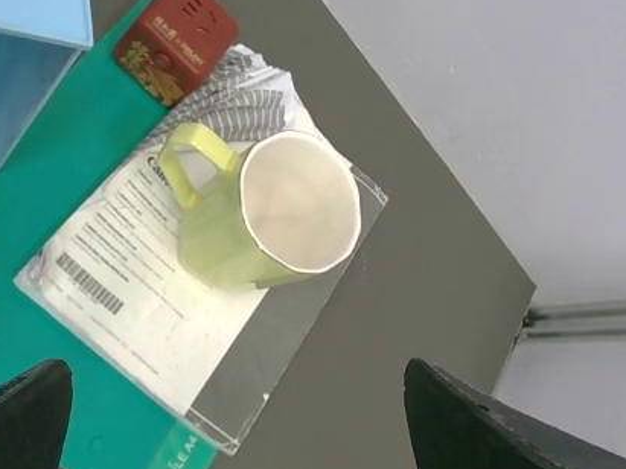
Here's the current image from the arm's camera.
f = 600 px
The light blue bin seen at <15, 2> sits 16.3 cm from the gripper's fingertips.
